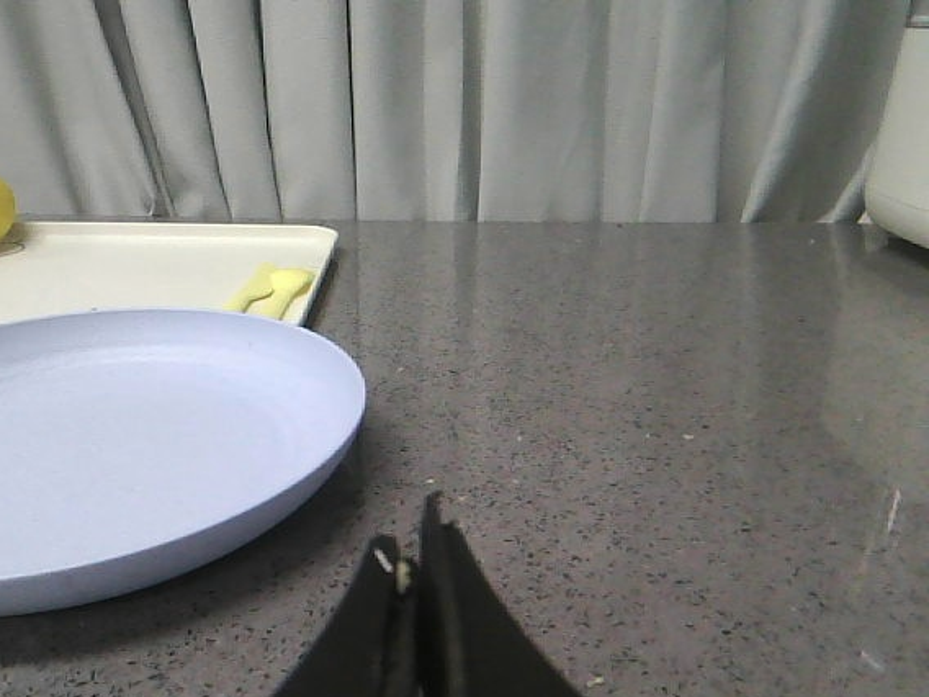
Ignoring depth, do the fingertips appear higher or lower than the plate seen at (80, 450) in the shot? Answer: lower
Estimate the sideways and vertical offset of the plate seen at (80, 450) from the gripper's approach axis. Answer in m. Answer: left by 0.141 m and down by 0.081 m
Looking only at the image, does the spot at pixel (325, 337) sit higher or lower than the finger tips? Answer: higher
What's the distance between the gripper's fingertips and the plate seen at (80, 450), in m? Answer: 0.268 m
